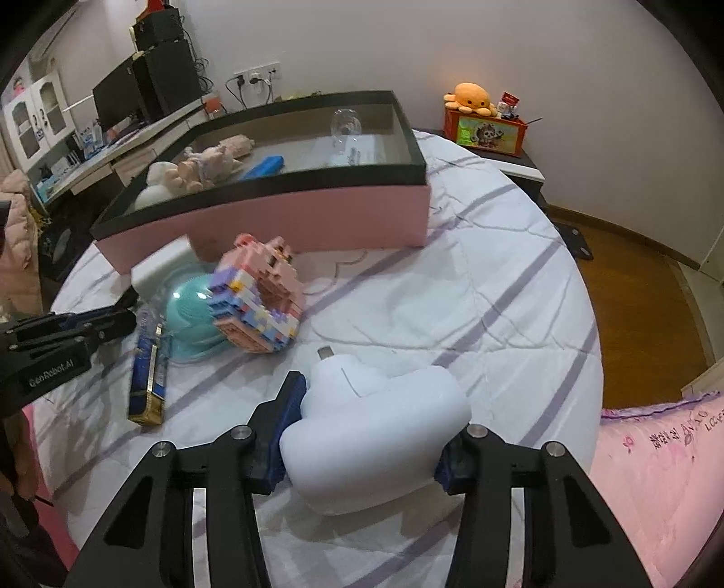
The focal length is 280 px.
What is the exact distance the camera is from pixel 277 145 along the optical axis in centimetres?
29.3

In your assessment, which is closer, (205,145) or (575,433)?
(575,433)

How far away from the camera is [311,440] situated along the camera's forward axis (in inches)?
2.82

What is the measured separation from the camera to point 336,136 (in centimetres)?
21.5

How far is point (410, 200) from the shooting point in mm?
146

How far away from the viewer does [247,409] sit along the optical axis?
12.2cm

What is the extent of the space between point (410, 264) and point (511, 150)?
110.9 cm

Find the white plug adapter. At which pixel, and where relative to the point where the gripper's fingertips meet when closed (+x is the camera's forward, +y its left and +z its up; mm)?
(376, 421), offset (-54, -4, 5)

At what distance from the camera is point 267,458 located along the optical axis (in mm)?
68

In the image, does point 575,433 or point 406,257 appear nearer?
point 575,433

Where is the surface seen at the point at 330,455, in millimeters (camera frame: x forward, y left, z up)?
(69, 7, -40)

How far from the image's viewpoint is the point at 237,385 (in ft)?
0.43

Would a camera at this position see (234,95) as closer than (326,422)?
No

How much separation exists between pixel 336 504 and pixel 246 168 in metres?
0.31

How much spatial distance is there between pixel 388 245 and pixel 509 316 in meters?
0.09

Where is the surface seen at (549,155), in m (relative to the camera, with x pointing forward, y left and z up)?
(0.980, -0.957, 0.771)

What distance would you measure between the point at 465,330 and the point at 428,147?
0.751 ft

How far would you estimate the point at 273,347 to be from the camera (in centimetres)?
13.1
